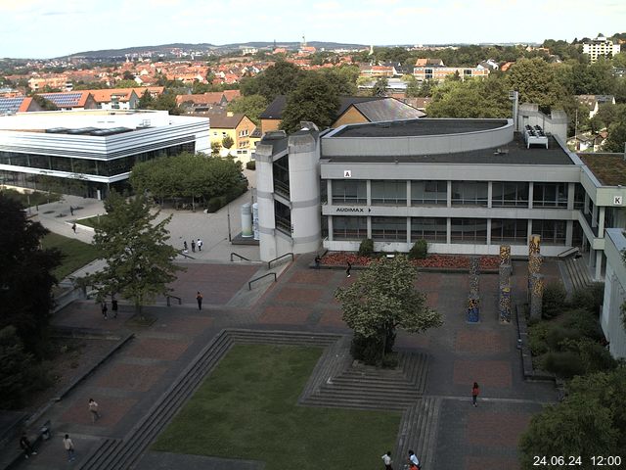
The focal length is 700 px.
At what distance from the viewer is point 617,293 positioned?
30094 millimetres

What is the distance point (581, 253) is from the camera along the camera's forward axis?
45.6 metres

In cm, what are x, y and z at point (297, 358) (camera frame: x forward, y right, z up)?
(3394, -74, -601)

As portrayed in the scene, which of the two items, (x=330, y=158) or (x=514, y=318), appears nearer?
(x=514, y=318)

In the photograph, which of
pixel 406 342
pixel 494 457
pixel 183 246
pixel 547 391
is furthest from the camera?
pixel 183 246

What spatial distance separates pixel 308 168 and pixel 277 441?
24.8 meters

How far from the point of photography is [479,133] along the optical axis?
174 ft

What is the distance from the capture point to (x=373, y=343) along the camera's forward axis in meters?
32.2

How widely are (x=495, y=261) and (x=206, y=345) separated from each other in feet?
67.9

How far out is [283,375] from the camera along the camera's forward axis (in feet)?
106

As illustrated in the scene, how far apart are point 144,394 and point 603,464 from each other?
797 inches

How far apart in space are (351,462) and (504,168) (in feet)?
87.4

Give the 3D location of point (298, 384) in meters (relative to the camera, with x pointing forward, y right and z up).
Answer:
(31.39, -0.64, -6.70)

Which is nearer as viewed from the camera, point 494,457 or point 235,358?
point 494,457

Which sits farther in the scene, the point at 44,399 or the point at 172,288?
the point at 172,288

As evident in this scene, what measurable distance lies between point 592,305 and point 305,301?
15.7m

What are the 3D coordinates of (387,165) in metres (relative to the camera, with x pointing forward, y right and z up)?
(47.66, 5.10, 4.70)

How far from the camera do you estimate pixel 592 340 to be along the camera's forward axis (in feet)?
105

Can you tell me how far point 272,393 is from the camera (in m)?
30.7

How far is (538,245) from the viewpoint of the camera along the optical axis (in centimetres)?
3772

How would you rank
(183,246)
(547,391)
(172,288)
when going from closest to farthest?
(547,391), (172,288), (183,246)

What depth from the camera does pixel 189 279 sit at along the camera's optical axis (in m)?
46.9

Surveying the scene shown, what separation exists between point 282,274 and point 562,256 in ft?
61.4
